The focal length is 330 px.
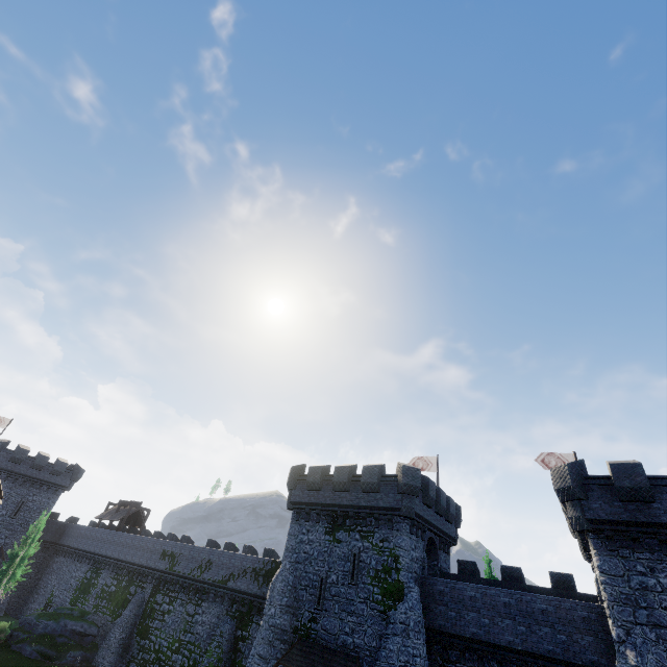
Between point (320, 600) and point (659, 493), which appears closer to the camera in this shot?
point (659, 493)

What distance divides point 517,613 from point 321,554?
12347mm

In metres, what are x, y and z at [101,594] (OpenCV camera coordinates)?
(-26.05, 29.33, 37.47)

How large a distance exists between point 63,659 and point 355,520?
30.1 metres

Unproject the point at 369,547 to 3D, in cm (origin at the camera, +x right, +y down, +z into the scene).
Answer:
(243, 1445, 2250)

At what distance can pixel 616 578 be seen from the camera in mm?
15852

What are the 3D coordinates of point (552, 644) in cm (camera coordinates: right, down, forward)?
(1153, 1635, 1753)

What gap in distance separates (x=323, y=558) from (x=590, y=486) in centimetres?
1744

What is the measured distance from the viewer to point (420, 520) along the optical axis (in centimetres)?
2333

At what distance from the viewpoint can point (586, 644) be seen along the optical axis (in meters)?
17.0

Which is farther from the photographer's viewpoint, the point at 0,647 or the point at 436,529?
the point at 0,647

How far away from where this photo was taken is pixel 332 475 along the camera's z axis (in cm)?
2669

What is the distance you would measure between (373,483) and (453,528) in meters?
10.6

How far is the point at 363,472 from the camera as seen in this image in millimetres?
24859

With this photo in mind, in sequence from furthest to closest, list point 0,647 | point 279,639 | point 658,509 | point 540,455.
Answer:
point 0,647
point 540,455
point 279,639
point 658,509

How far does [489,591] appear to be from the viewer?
20.1 m

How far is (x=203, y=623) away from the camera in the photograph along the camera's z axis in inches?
1139

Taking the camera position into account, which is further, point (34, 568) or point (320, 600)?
point (34, 568)

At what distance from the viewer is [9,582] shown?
35656mm

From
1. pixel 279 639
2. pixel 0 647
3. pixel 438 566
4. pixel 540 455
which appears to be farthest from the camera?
pixel 0 647

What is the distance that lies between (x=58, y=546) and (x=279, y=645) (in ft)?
146

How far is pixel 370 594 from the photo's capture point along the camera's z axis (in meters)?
20.8

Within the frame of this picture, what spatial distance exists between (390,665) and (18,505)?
167 ft
